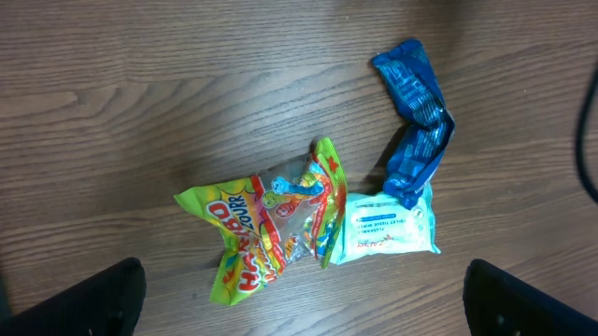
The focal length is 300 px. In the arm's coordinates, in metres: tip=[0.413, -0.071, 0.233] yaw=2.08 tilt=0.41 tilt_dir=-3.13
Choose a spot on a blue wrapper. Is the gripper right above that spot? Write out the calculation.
Blue wrapper: pixel (404, 65)
Where the gripper would land: (257, 182)
Gap right in the picture ≈ 0.154 m
Gap up in the picture ≈ 0.119 m
Picture right, in the arm's axes = (cos(yaw), sin(yaw)) = (cos(2.08), sin(2.08)) = (-0.487, 0.873)
Picture up, in the arm's axes = (-sin(yaw), cos(yaw)) = (-0.873, -0.487)
Move = gap right × picture right + gap up × picture up = 0.154 × (-0.487, 0.873) + 0.119 × (-0.873, -0.487) = (-0.179, 0.076) m
Goal = tip + move = (0.413, -0.071) + (-0.179, 0.076) = (0.234, 0.005) m
Distance to move = √((-0.179)² + 0.076²) = 0.194 m
Lined up (within 0.02 m)? 0.194 ≥ 0.02, so no
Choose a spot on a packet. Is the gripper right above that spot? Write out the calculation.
Packet: pixel (385, 229)
Where the gripper would land: (257, 182)
Gap right in the picture ≈ 0.139 m
Gap up in the picture ≈ -0.056 m
Picture right, in the arm's axes = (cos(yaw), sin(yaw)) = (cos(2.08), sin(2.08)) = (-0.487, 0.873)
Picture up, in the arm's axes = (-sin(yaw), cos(yaw)) = (-0.873, -0.487)
Move = gap right × picture right + gap up × picture up = 0.139 × (-0.487, 0.873) + (-0.056) × (-0.873, -0.487) = (-0.019, 0.149) m
Goal = tip + move = (0.413, -0.071) + (-0.019, 0.149) = (0.394, 0.078) m
Distance to move = √((-0.019)² + 0.149²) = 0.150 m
Lined up (within 0.02 m)? 0.150 ≥ 0.02, so no
